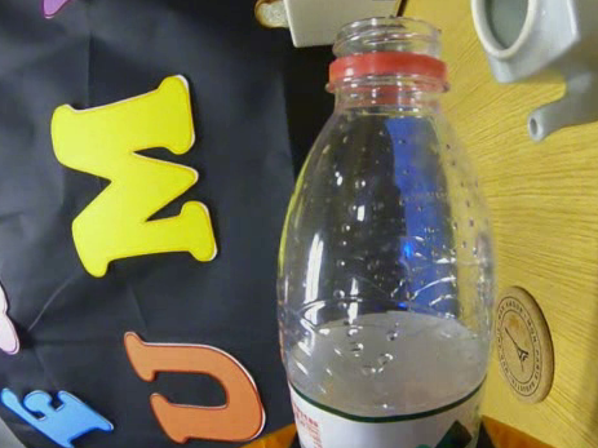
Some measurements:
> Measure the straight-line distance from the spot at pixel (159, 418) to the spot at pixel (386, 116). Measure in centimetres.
95.7 cm.
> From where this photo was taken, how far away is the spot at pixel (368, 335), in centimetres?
8.7 cm.
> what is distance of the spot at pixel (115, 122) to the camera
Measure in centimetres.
73.2 cm.
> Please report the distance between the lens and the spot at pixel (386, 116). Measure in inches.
3.6 in.
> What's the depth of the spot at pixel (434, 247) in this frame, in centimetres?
8.7 cm.
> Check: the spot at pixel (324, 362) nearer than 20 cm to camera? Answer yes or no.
Yes.
